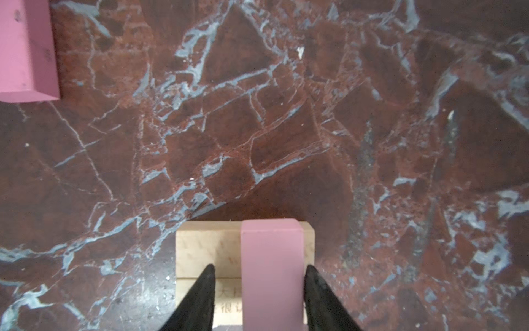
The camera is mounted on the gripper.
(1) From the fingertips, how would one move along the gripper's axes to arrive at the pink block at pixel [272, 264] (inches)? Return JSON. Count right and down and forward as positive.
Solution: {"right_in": 0.3, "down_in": -0.4, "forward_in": -0.1}
